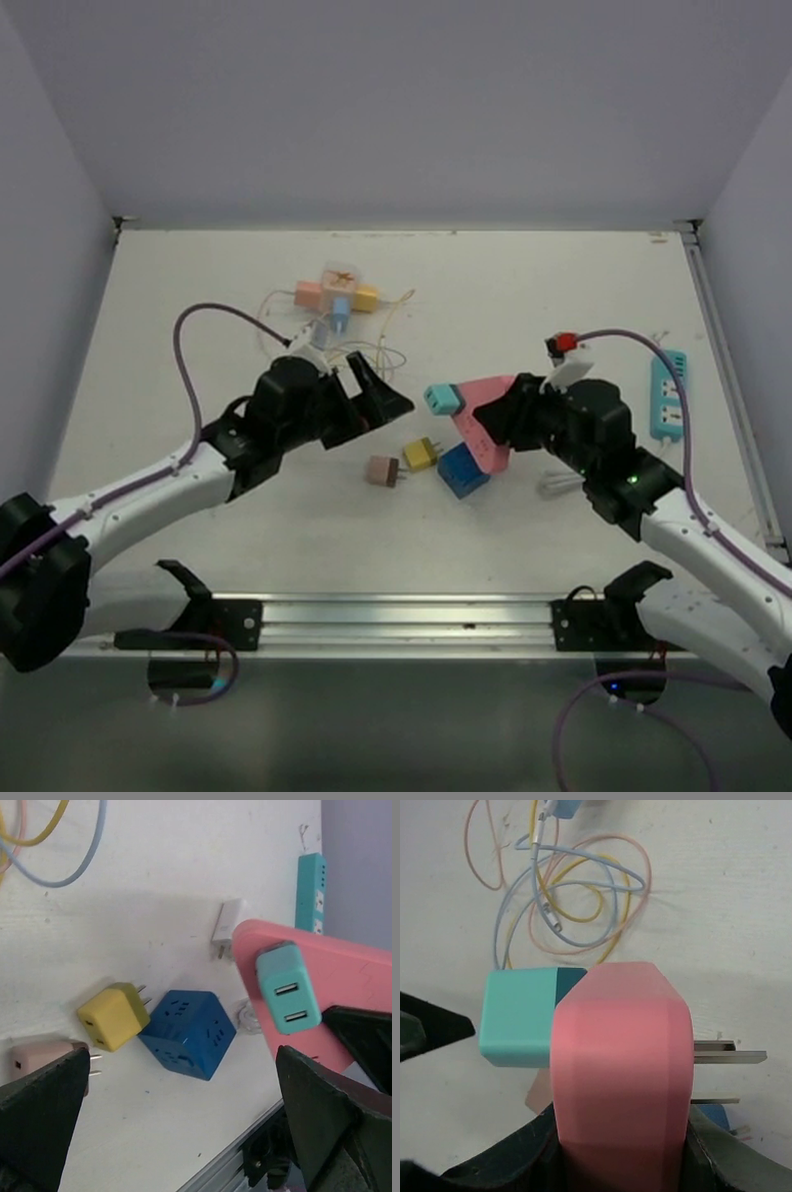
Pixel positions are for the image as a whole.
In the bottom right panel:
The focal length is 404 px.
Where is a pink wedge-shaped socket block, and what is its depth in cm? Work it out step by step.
Pixel: (619, 1103)
Edges: (557, 1124), (687, 1124)
Size in the image = 687 - 557 = 130 px
Actual size ~ 2.9 cm
Distance = focal length * actual size / size in the image = 404 * 2.9 / 130 = 9.0 cm
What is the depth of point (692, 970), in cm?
31.5
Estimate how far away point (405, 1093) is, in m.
0.47
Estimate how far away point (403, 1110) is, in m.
0.47
